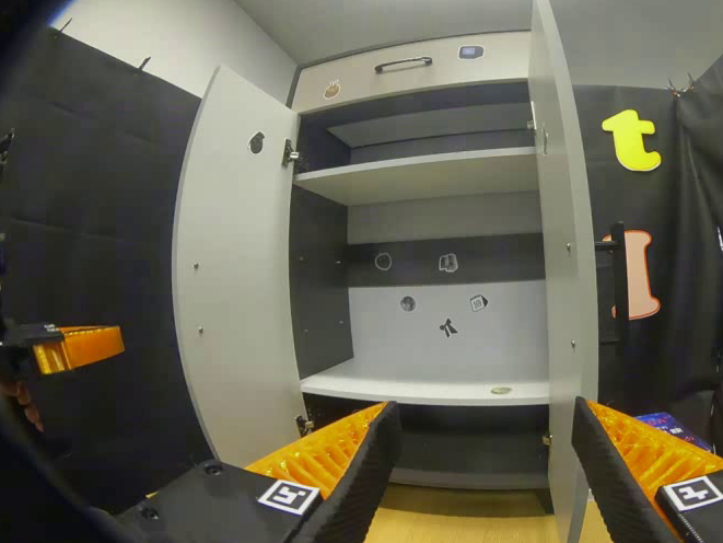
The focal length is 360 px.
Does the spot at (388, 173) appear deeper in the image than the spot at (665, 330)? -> No
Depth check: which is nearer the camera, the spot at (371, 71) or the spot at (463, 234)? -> The spot at (371, 71)
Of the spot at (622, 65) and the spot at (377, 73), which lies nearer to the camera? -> The spot at (377, 73)
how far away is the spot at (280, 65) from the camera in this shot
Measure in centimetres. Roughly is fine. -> About 63 centimeters
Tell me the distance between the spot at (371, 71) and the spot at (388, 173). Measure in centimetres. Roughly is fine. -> About 22 centimeters
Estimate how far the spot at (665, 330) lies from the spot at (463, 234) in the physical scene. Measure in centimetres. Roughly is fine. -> About 64 centimeters
